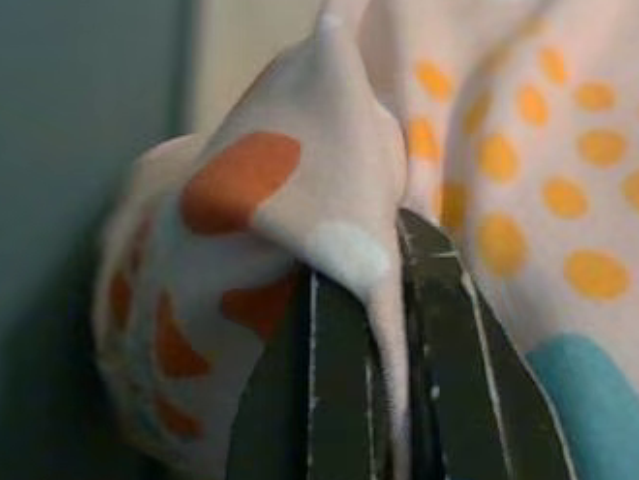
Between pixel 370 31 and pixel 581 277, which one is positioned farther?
pixel 370 31

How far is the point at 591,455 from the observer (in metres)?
0.084

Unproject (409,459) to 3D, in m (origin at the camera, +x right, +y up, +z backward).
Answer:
(0.008, -0.020, -0.075)

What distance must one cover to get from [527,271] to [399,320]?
0.028 meters

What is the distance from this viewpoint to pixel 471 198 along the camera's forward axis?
0.110 metres

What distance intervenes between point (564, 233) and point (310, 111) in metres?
0.037

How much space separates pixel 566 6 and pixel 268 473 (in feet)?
0.340

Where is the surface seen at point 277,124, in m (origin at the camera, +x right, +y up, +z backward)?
(-0.006, 0.015, -0.104)

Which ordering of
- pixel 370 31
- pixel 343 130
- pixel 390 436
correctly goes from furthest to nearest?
pixel 370 31 → pixel 343 130 → pixel 390 436

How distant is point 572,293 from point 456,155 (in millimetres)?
28

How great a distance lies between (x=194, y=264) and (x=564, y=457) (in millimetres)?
56

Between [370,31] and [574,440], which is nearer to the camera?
[574,440]

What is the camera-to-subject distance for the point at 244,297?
10.4cm

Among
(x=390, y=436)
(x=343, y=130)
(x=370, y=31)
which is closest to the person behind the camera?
(x=390, y=436)

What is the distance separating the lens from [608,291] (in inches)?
3.85

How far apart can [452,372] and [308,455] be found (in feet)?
0.051

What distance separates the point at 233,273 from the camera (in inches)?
4.05

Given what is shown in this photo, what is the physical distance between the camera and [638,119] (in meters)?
0.121

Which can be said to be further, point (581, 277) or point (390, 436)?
point (581, 277)

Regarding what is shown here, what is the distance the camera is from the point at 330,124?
0.099m

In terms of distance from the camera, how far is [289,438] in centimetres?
7.1

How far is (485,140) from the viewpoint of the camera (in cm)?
11.6

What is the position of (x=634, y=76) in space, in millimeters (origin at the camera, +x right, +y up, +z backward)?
(52, 27, -129)
